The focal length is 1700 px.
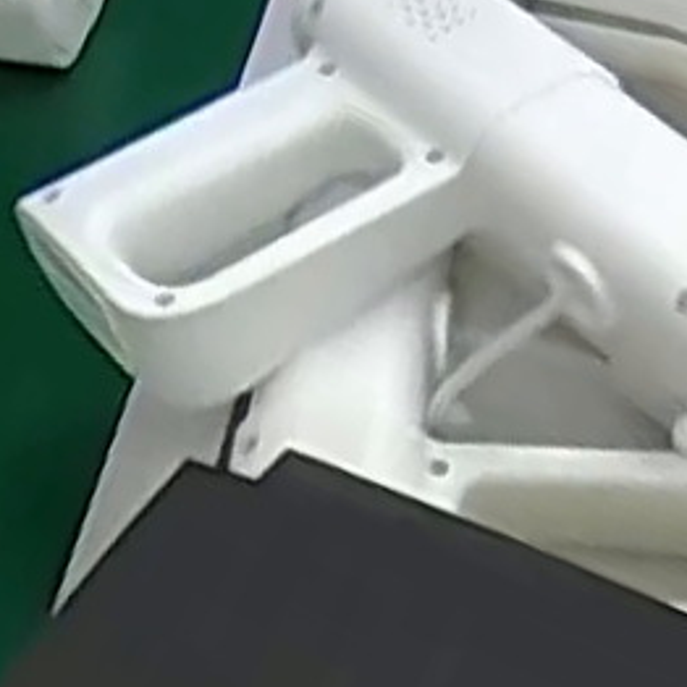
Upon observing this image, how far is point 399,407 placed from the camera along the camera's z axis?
561mm

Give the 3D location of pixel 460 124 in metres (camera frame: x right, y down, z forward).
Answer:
(0.039, -0.073, 0.562)

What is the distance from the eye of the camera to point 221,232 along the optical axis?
0.575m

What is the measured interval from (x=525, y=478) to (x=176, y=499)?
133 millimetres

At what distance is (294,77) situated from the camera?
1.947 feet

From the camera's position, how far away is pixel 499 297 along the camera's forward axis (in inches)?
24.05

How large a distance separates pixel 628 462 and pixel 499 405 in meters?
0.073

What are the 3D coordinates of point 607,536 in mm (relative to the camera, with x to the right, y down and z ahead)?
(84, 62, 547)

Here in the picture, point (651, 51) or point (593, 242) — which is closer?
point (593, 242)

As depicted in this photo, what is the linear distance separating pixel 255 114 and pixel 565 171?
11.1cm

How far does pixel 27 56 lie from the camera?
2.503ft

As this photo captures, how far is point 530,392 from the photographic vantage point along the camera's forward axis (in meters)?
0.597

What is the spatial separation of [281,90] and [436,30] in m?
0.058

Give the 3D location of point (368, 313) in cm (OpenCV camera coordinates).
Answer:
(0.8, -1.0, 57.3)

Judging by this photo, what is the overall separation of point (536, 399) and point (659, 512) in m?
0.075

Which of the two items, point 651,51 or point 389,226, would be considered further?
point 651,51

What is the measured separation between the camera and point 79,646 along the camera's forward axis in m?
0.436

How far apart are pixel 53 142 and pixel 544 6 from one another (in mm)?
237

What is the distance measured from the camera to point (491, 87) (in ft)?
1.854

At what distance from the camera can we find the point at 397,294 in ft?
1.887
